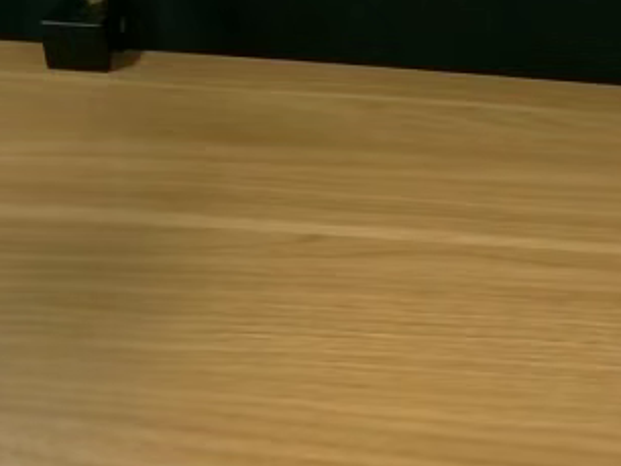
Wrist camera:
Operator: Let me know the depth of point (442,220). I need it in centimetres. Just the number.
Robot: 43.0
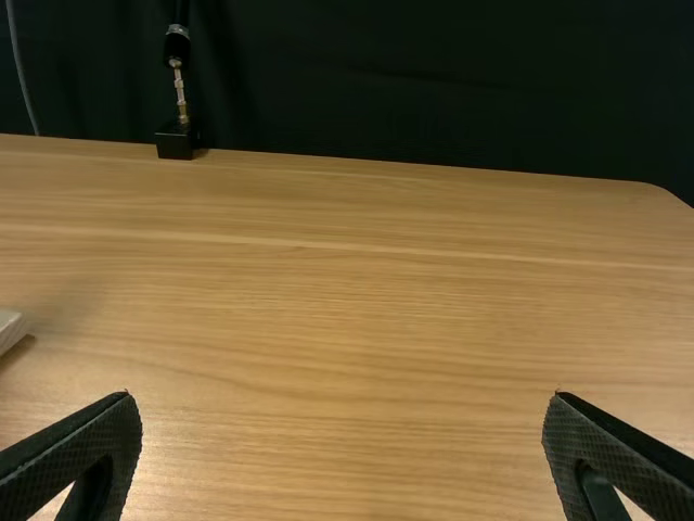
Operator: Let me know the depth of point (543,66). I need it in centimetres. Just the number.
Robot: 60.9
